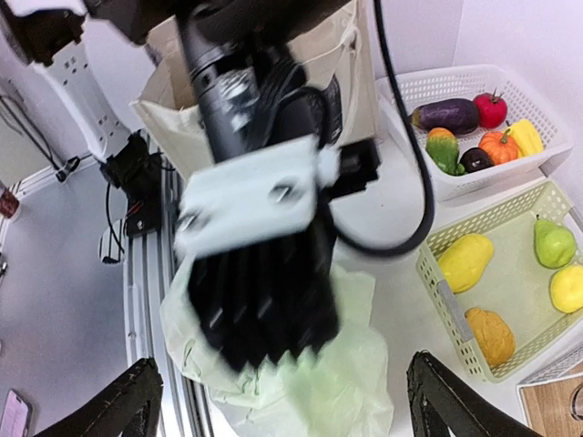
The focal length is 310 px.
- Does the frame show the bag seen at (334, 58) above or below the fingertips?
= above
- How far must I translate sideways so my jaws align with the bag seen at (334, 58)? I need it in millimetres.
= right by 59
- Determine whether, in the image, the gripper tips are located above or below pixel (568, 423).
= above
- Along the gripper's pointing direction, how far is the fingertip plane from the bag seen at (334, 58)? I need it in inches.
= 11.7
